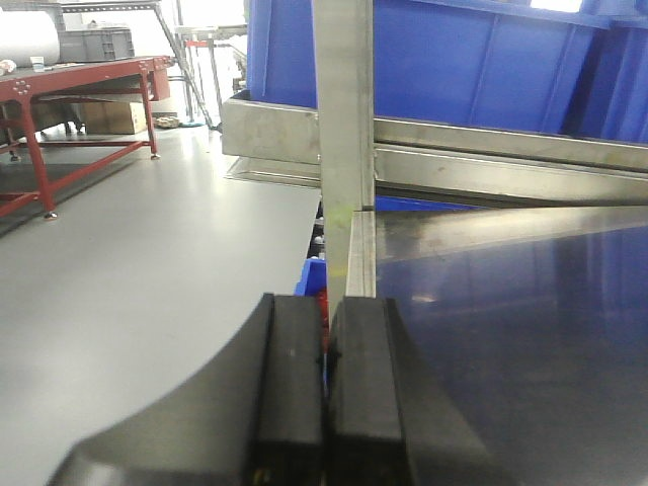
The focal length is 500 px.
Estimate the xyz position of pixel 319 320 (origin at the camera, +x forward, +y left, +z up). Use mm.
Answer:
(106, -1, -21)

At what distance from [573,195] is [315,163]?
310 mm

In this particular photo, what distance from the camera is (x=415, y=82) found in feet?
2.188

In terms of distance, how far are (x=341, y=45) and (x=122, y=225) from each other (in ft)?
6.425

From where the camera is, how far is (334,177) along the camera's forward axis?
587 mm

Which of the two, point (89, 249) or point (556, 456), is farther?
point (89, 249)

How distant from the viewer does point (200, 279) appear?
1702 millimetres

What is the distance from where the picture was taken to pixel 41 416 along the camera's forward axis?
1167 millimetres

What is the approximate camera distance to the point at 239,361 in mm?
88

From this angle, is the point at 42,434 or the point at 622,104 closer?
the point at 622,104

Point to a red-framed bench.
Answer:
(60, 90)

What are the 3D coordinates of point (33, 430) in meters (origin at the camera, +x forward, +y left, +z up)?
(1.175, 0.663, -0.497)

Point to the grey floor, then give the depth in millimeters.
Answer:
(152, 254), 1930 millimeters

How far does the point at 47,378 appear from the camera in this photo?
1.264 m

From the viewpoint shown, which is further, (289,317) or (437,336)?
(437,336)

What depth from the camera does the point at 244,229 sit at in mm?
2118

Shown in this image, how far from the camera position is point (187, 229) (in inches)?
84.45

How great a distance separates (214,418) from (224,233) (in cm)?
204.5

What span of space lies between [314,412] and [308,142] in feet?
1.810
